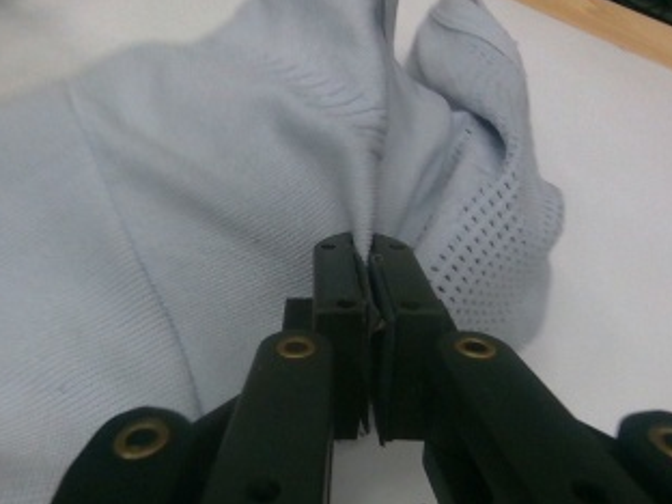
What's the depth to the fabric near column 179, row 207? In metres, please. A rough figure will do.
Roughly 0.16 metres.

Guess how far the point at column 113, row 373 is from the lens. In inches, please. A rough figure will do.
Roughly 5 inches.

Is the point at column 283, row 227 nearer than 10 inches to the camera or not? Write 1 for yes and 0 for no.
1

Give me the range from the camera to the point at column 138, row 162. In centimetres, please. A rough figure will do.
Roughly 16 centimetres.

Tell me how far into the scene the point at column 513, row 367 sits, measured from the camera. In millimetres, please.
Roughly 66 millimetres.

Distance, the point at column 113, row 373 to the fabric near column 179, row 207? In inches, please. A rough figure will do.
Roughly 2 inches.

